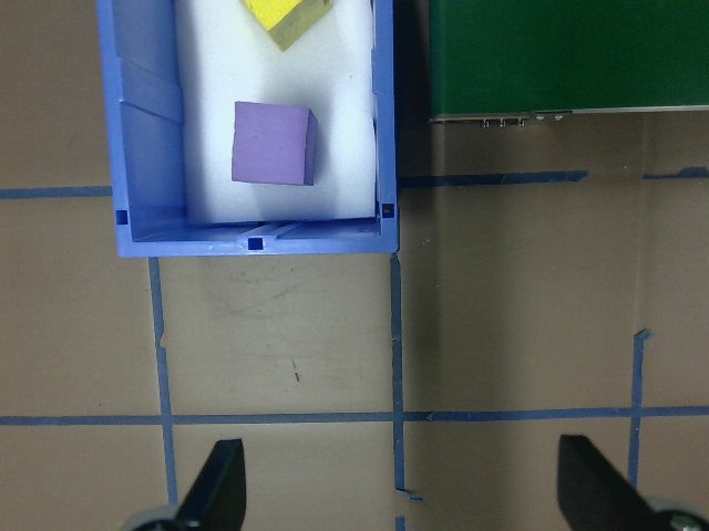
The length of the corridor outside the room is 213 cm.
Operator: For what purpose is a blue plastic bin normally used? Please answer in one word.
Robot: Storage
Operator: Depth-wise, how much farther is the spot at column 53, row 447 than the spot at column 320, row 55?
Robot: About 10.8 cm.
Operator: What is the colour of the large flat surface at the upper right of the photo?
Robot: The large flat surface is green.
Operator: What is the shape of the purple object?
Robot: A cube-like block.
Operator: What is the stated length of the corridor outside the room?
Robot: The stated length of the corridor is 213 cm.
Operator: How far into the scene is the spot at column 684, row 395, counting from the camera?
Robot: About 51.1 cm.
